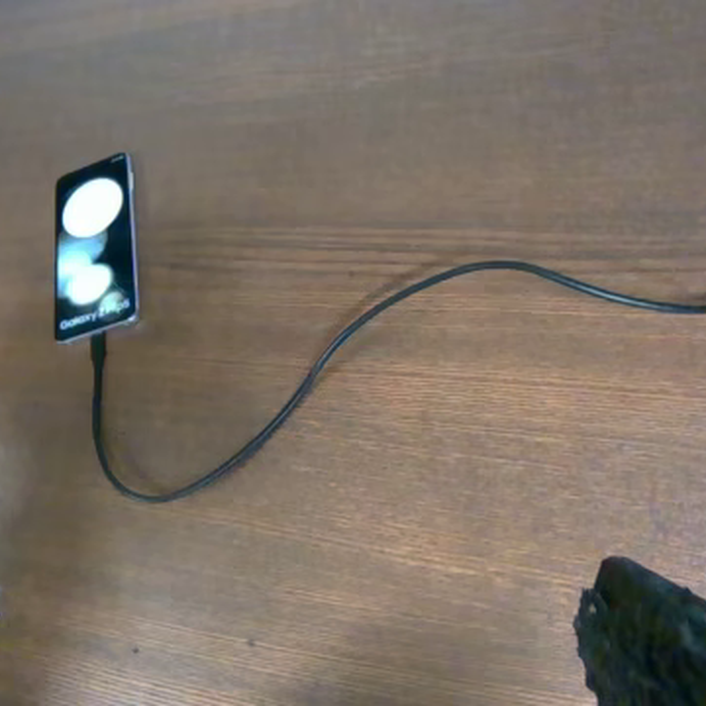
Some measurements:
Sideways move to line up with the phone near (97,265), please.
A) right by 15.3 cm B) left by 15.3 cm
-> B)
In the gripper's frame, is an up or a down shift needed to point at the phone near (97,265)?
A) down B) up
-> A)
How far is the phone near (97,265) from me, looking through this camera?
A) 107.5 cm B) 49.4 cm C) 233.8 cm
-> B)
